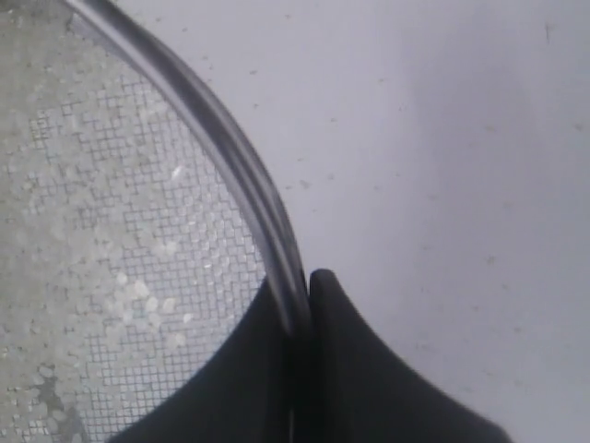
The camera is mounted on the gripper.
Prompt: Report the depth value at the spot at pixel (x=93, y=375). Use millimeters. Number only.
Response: 136

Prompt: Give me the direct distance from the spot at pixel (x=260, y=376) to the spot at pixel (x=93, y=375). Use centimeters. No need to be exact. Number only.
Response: 7

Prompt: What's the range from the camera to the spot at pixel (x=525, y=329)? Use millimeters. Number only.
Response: 205

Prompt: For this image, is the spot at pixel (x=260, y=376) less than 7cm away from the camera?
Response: no

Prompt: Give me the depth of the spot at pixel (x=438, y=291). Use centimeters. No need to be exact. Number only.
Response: 21

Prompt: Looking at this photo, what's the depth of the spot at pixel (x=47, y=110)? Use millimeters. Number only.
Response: 129

